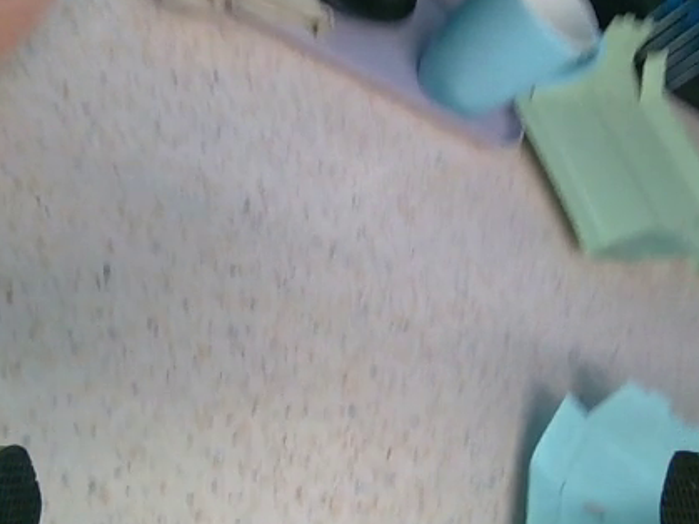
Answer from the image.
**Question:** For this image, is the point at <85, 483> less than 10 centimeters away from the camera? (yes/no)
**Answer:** no

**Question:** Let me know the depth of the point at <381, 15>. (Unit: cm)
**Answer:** 45.8 centimeters

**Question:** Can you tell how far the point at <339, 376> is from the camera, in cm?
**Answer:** 33.2 centimeters

